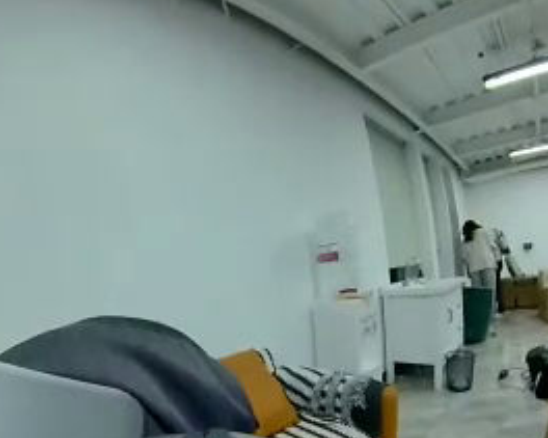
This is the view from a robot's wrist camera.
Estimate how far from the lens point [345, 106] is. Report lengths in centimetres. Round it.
286 centimetres
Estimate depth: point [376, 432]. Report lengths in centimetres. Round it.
104 centimetres
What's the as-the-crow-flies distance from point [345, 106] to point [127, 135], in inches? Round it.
84 inches
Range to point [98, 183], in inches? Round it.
44 inches
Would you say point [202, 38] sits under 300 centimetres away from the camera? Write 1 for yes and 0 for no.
1
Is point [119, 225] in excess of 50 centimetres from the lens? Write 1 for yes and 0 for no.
1
